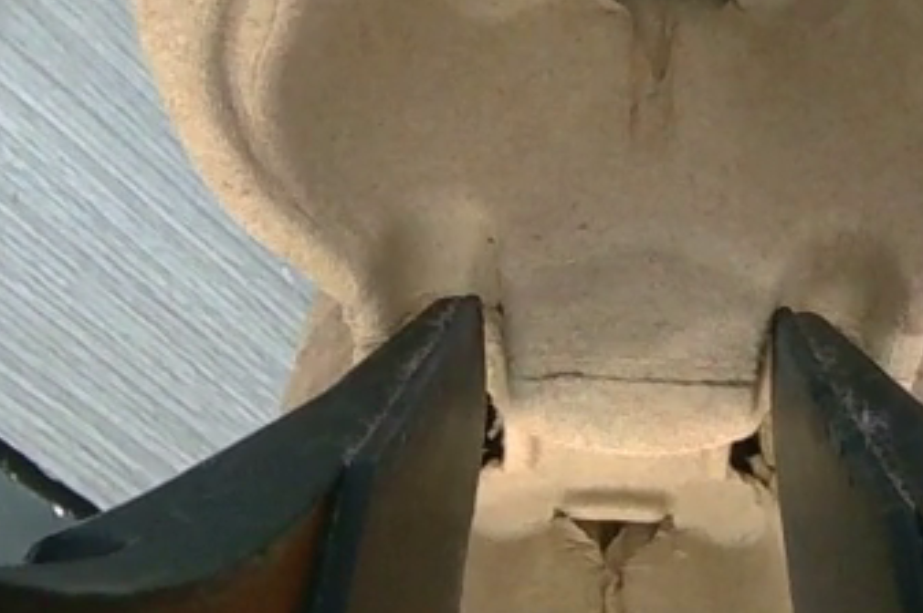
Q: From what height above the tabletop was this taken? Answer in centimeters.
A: The camera is at 19 centimeters.
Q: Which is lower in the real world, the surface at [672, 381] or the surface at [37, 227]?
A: The surface at [37, 227] is lower.
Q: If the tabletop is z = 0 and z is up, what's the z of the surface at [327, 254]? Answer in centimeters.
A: Its height is 8 centimeters.
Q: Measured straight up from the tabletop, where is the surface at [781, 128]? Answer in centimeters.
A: Its height is 6 centimeters.
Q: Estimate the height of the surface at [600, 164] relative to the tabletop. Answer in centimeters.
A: Its height is 6 centimeters.
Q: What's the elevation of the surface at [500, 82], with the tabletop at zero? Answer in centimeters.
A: It's 5 centimeters up.
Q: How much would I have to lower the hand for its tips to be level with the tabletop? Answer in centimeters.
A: The drop is 7 centimeters.
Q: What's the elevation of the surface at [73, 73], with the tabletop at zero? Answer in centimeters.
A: It's 0 centimeters up.
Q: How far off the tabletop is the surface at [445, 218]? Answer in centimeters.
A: It's 7 centimeters up.
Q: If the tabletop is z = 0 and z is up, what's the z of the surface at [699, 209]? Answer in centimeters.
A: It's 7 centimeters up.
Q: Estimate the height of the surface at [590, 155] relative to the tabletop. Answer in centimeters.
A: Its height is 6 centimeters.
